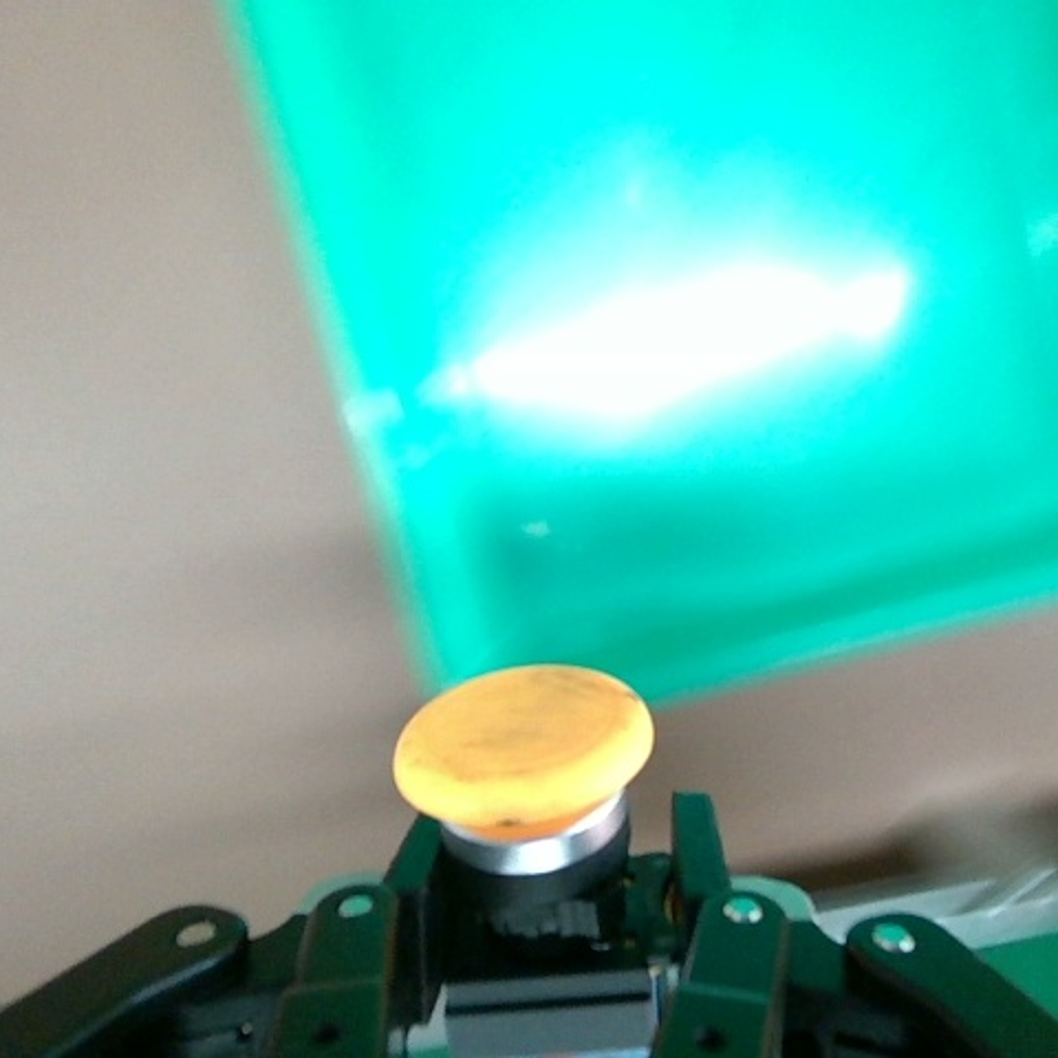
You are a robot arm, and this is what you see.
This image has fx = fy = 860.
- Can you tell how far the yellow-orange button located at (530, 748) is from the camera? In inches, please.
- 5.2 in.
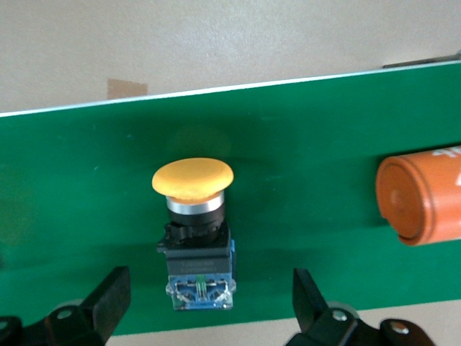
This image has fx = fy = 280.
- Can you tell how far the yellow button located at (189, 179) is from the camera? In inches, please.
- 5.3 in.
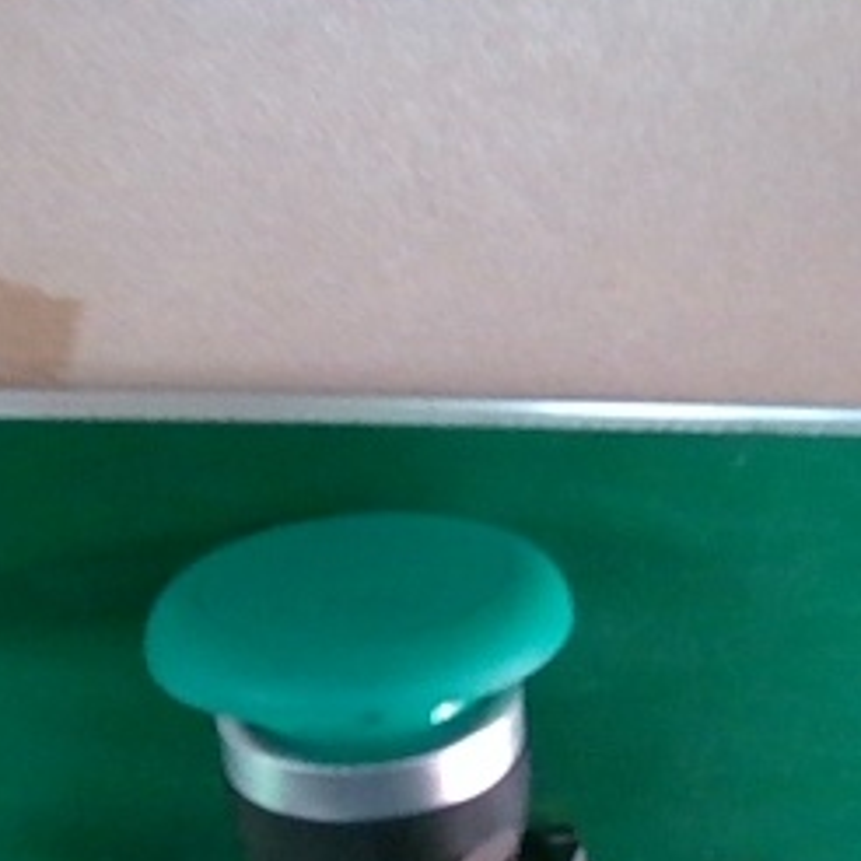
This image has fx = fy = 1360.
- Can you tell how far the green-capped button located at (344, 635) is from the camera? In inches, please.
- 5.0 in.
